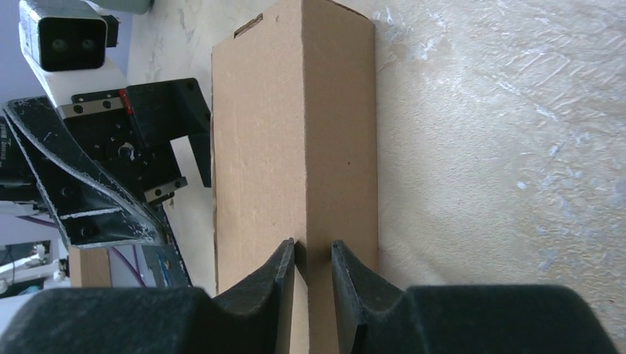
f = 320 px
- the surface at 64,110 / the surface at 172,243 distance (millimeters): 270
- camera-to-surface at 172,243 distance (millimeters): 452
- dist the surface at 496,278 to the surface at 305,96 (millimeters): 112
